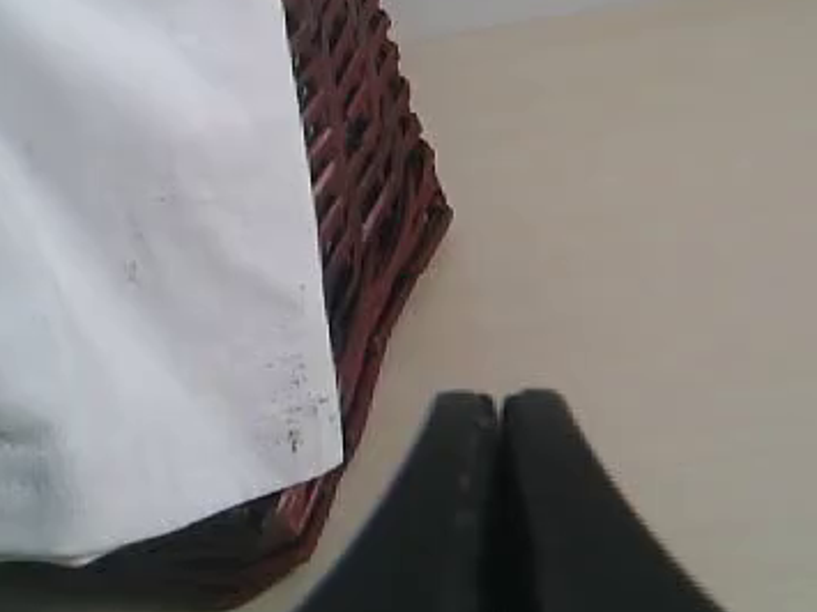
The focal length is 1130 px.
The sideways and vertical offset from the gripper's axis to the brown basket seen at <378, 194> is 42 millimetres left and 97 millimetres down.
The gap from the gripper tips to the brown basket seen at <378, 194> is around 335 millimetres.
